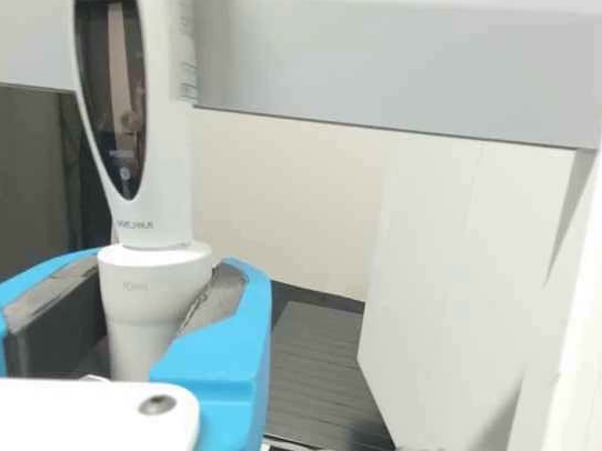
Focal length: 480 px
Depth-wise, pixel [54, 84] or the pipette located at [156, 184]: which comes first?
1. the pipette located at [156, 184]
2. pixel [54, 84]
1. the pipette located at [156, 184]
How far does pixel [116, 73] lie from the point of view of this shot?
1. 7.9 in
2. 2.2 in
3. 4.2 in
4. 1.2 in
3. 4.2 in
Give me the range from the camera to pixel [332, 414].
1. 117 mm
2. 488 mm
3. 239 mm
2. 488 mm
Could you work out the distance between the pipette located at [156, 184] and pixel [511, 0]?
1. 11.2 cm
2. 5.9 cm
1. 11.2 cm
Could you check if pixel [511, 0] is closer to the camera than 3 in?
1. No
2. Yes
1. No
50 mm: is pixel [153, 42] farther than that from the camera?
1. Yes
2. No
1. Yes
